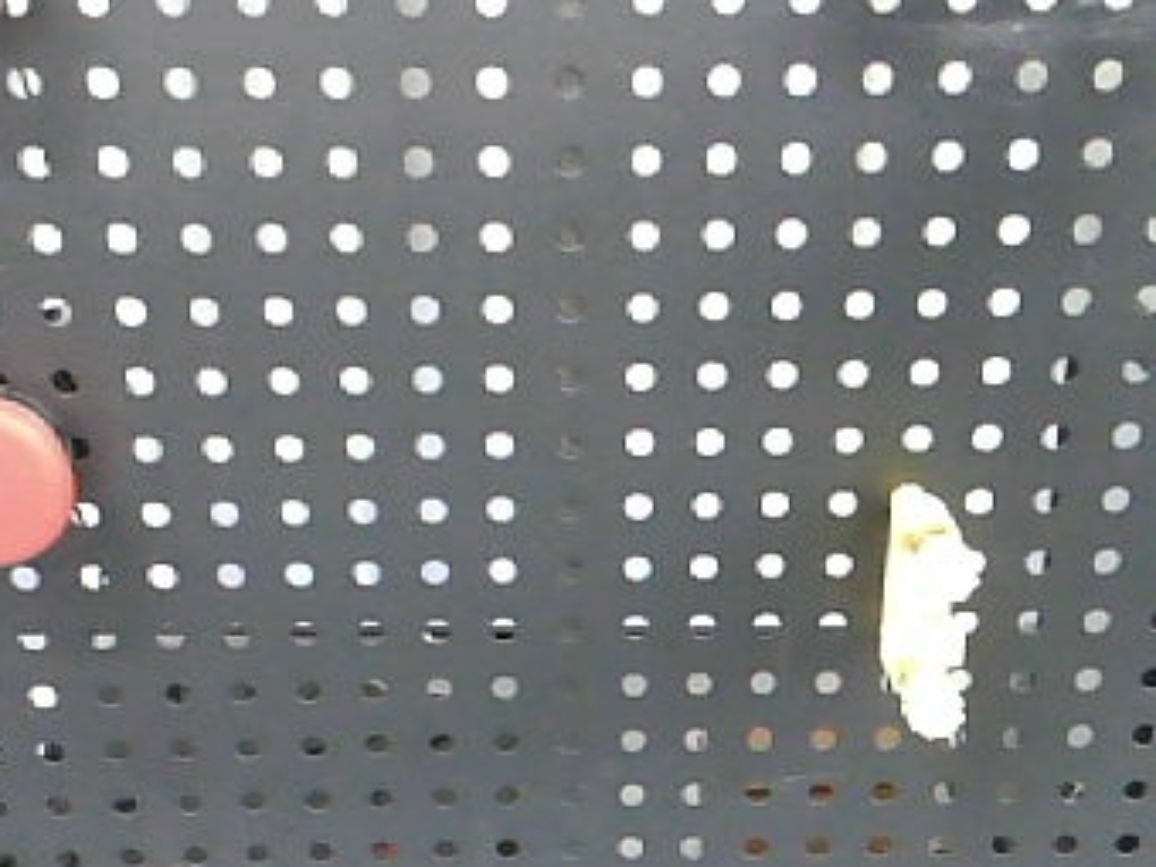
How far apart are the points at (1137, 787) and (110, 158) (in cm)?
28.6
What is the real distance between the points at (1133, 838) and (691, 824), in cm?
11.4
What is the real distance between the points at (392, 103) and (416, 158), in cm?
1.2
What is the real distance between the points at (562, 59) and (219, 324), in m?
0.092
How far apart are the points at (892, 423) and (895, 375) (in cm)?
1.1
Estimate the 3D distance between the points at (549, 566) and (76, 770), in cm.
12.8
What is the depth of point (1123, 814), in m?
0.426
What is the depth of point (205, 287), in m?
0.358
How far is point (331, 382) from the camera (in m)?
0.369
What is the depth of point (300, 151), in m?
0.347
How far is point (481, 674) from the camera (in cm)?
40.4
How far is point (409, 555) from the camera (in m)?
0.389
